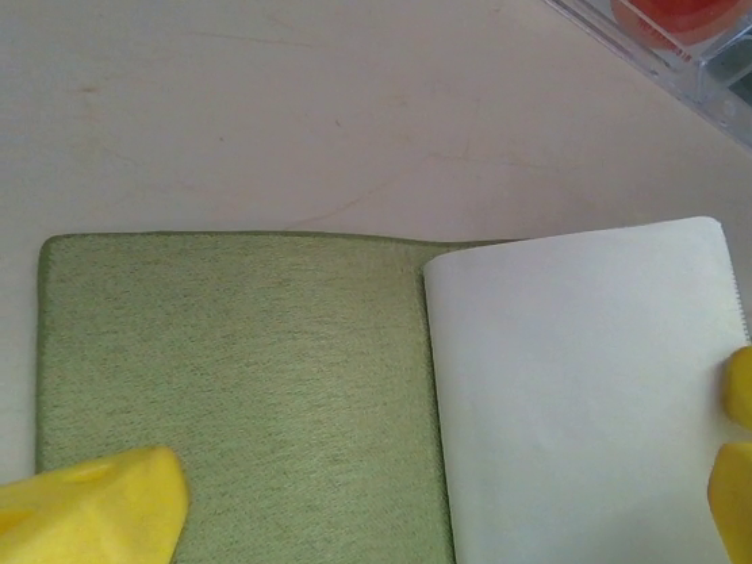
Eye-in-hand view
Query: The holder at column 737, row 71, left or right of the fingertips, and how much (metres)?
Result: 0.115 to the right
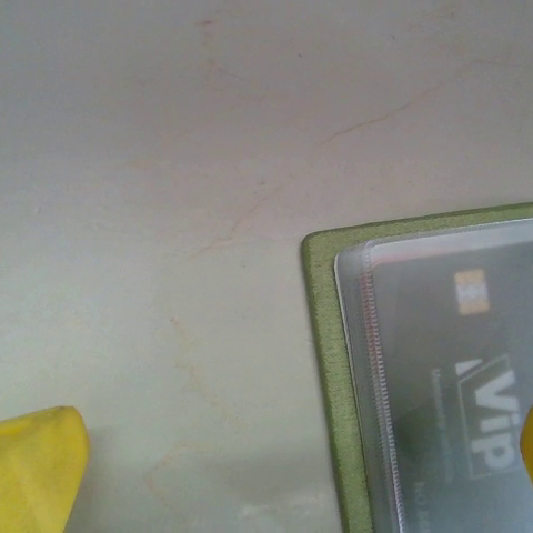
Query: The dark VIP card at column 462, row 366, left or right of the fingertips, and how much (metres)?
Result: 0.041 to the right
